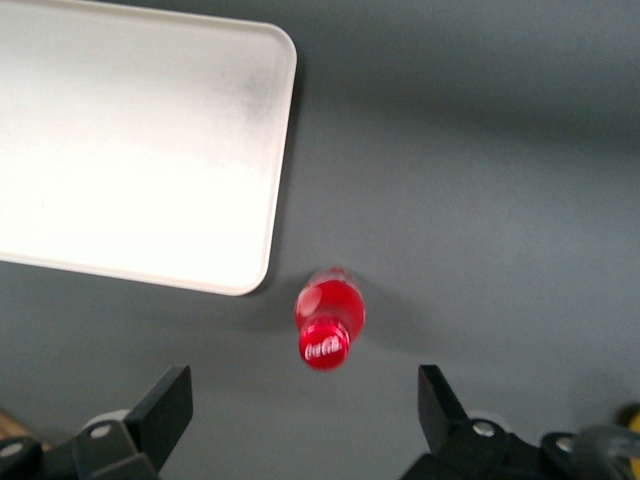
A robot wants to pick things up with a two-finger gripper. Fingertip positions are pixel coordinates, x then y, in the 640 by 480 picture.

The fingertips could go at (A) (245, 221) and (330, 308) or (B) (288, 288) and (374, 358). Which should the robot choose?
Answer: B

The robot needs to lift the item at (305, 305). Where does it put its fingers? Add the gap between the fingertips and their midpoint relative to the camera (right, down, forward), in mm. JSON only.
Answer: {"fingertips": [[285, 314], [367, 322]], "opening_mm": 50, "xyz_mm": [1, 47, 234]}

